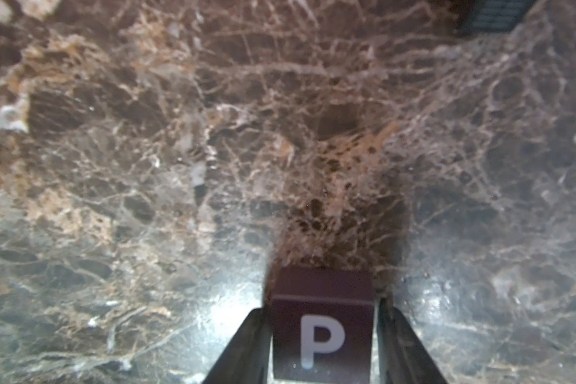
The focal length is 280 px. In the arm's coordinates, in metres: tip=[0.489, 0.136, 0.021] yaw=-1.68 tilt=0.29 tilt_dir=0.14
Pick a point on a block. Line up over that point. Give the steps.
Block: pixel (321, 301)
Where the gripper would land: (324, 323)
Error right in the picture ≈ 0.000 m
Error up in the picture ≈ 0.016 m
Picture right, in the arm's axes = (cos(yaw), sin(yaw)) = (cos(-1.68), sin(-1.68)) = (-0.109, -0.994)
Picture up, in the arm's axes = (-sin(yaw), cos(yaw)) = (0.994, -0.109)
Move = error right × picture right + error up × picture up = 0.000 × (-0.109, -0.994) + 0.016 × (0.994, -0.109) = (0.016, -0.002) m
Goal = tip + move = (0.489, 0.136) + (0.016, -0.002) = (0.505, 0.134) m
Distance to move = √(0.016² + (-0.002)²) = 0.016 m
Lined up to begin with (within 0.02 m)? 0.016 < 0.02, so yes
